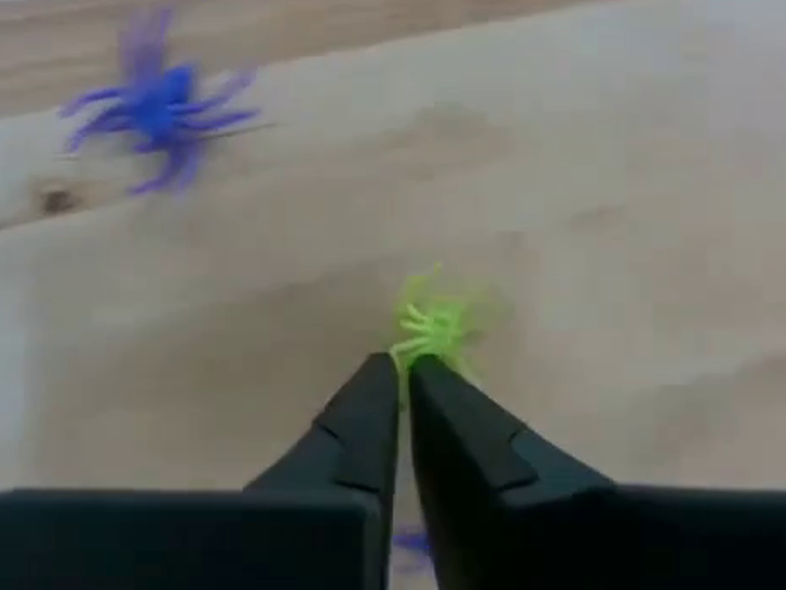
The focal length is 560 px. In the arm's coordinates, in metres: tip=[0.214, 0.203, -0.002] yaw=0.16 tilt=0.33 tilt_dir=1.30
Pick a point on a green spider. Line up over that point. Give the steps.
Green spider: at (438, 324)
Spot straight below the gripper: (400, 377)
Offset right in the image ≈ 0.008 m
Offset up in the image ≈ 0.011 m
Image right, in the arm's axes = (cos(yaw), sin(yaw)) = (cos(0.16), sin(0.16)) = (0.987, 0.159)
Image up, in the arm's axes = (-sin(yaw), cos(yaw)) = (-0.159, 0.987)
Move = offset right × image right + offset up × image up = 0.008 × (0.987, 0.159) + 0.011 × (-0.159, 0.987) = (0.006, 0.012) m
New position = tip + move = (0.214, 0.203) + (0.006, 0.012) = (0.220, 0.215) m
Distance to move = √(0.006² + 0.012²) = 0.013 m
Lined up before moving (within 0.02 m)? 0.013 < 0.02, so yes
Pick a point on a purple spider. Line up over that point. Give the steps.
Purple spider: at (156, 101)
Spot straight below the gripper: (400, 377)
Offset right in the image ≈ -0.047 m
Offset up in the image ≈ 0.054 m
Image right, in the arm's axes = (cos(yaw), sin(yaw)) = (cos(0.16), sin(0.16)) = (0.987, 0.159)
Image up, in the arm's axes = (-sin(yaw), cos(yaw)) = (-0.159, 0.987)
Move = offset right × image right + offset up × image up = -0.047 × (0.987, 0.159) + 0.054 × (-0.159, 0.987) = (-0.055, 0.046) m
New position = tip + move = (0.214, 0.203) + (-0.055, 0.046) = (0.159, 0.249) m
Distance to move = √((-0.055)² + 0.046²) = 0.072 m
Lined up before moving (within 0.02 m)? 0.072 ≥ 0.02, so no
